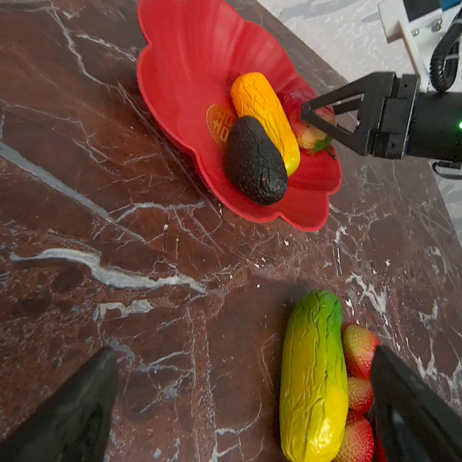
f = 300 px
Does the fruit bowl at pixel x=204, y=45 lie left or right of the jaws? That's left.
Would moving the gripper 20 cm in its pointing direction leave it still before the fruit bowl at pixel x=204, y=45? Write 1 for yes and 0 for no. 1
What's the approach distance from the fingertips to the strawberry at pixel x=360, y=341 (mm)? Roughly 109 mm ahead of the tips.
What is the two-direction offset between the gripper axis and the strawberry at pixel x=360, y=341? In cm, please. Move the gripper 9.8 cm to the right and 12.7 cm down.
